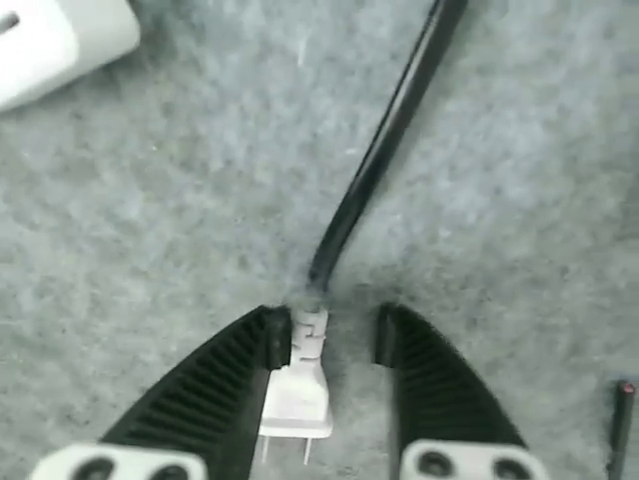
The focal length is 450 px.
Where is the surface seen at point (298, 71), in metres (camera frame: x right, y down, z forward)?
(-0.004, -0.036, 0.100)

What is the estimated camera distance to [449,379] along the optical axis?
9.6 centimetres

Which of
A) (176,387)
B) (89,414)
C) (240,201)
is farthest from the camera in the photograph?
(89,414)

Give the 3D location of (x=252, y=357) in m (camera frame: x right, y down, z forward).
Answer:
(-0.014, 0.028, 0.103)

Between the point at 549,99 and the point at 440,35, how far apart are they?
1.16 inches

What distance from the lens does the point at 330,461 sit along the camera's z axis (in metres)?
0.160

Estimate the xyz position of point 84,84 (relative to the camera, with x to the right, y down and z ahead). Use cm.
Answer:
(-5.3, -3.5, 10.5)

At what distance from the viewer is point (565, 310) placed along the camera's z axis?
12.7 cm

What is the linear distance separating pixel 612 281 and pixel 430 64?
78 millimetres

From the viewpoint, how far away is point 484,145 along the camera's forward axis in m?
0.106

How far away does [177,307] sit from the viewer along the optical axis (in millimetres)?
134

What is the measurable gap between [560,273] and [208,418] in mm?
95

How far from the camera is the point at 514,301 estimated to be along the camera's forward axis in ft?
0.414

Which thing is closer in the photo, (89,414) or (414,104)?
(414,104)

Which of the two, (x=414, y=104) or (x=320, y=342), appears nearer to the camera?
(x=414, y=104)

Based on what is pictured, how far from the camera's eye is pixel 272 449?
161 millimetres

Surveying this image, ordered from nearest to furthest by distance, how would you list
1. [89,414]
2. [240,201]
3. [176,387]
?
[176,387] < [240,201] < [89,414]

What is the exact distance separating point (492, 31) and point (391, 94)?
0.023m

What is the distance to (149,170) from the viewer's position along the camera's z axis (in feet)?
0.373

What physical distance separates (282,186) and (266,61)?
29mm

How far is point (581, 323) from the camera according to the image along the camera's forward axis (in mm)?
128

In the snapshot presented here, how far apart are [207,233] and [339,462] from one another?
97 mm

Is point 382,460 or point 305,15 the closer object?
point 305,15
